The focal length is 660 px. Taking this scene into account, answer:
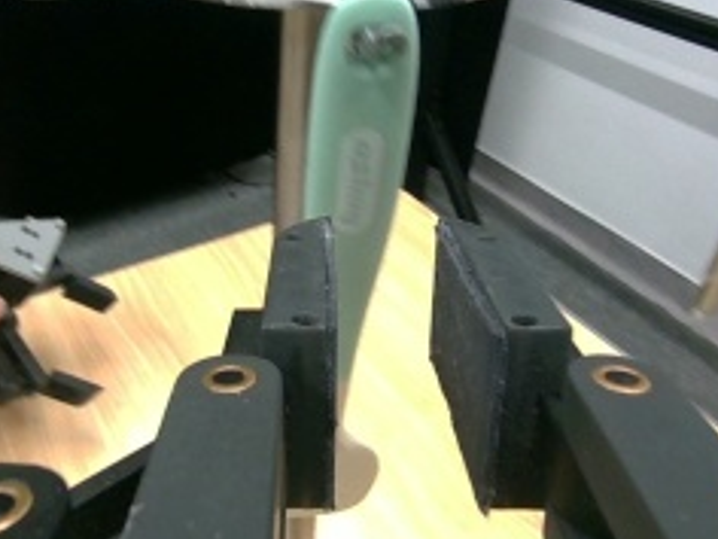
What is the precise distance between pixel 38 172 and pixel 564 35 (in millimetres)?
1343

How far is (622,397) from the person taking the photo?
67mm

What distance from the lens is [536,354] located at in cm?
7.6

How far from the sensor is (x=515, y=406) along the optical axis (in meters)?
0.079

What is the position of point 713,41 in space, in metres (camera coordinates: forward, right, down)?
(1.035, 0.553, -0.358)

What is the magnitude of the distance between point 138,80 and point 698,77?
126.9 centimetres

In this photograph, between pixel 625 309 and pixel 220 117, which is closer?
pixel 625 309

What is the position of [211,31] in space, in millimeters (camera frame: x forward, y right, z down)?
(1608, -370, -595)

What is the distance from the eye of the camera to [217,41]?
1634mm

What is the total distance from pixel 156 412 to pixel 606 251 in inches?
58.25

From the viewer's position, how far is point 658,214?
5.302ft

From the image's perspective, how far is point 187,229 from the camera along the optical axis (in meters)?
1.800

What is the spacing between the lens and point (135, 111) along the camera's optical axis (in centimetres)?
160.5

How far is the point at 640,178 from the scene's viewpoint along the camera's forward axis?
162.3 centimetres

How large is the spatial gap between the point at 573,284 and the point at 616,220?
0.696ft

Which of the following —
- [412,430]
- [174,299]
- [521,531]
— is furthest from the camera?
[174,299]

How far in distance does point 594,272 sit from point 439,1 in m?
1.701

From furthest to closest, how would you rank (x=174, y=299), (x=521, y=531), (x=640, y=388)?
(x=174, y=299) > (x=521, y=531) > (x=640, y=388)

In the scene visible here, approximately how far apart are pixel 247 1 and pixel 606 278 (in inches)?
67.51

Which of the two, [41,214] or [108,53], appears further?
[41,214]

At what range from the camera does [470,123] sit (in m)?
1.860

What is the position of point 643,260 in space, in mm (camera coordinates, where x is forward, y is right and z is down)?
(1677, 705, -25)

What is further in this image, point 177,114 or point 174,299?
point 177,114
